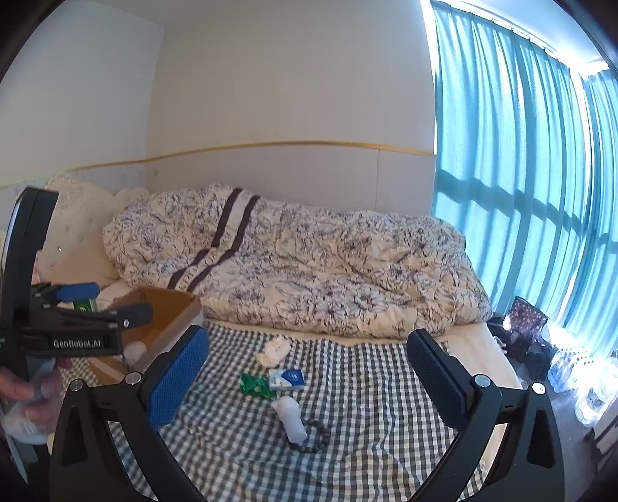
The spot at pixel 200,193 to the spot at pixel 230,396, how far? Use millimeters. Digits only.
913
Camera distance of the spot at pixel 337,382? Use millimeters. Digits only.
458
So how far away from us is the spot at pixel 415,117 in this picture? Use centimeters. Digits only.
102.9
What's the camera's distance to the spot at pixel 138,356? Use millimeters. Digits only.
370
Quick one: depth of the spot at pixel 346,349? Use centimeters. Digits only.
55.8
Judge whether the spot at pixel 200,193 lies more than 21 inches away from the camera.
yes
